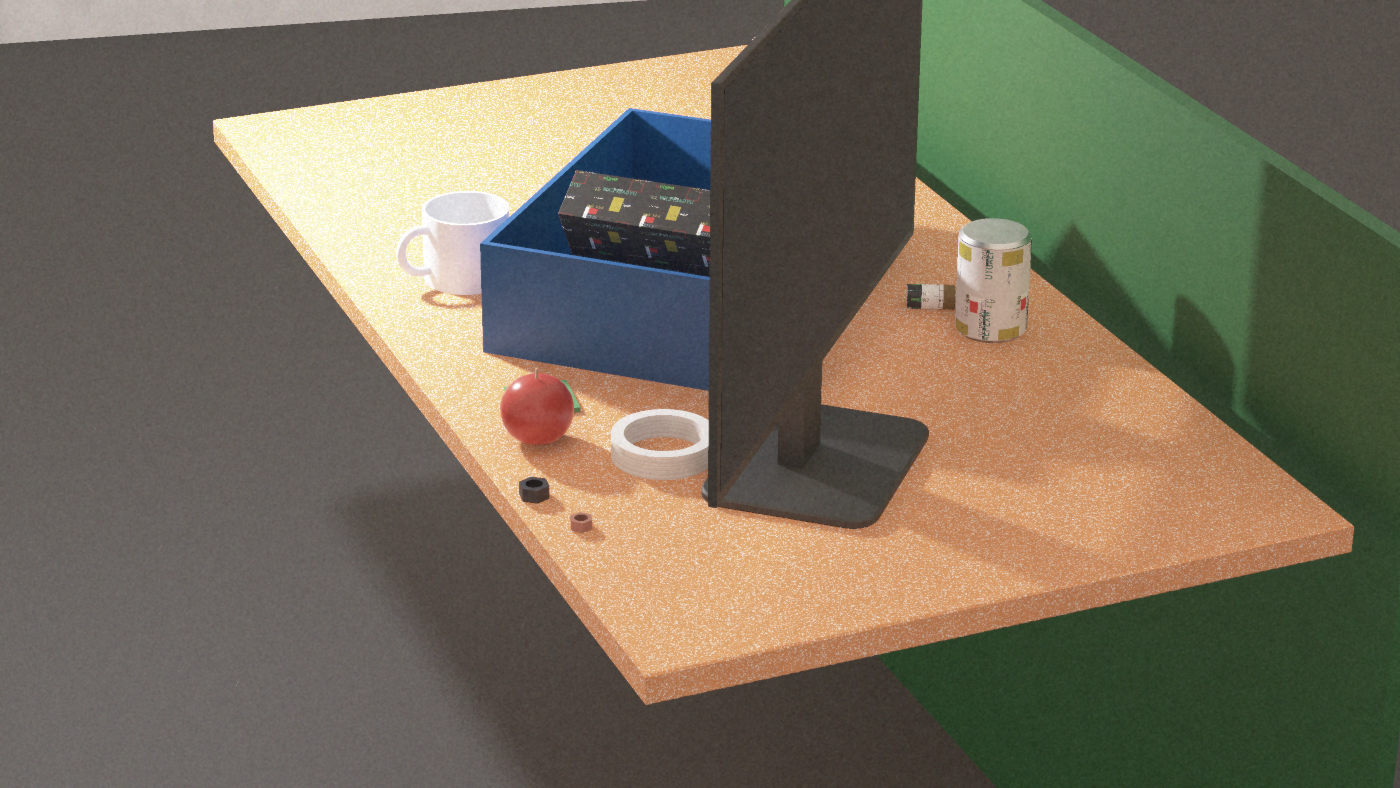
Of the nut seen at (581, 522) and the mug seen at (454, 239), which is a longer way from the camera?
the mug
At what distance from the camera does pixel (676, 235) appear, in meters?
3.18 m
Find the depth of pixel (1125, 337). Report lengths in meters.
3.39 m
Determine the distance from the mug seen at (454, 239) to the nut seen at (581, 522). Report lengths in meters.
0.54 m
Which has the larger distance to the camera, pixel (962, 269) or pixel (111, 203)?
pixel (111, 203)
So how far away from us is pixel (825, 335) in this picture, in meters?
2.97 m
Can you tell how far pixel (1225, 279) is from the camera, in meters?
3.18 m
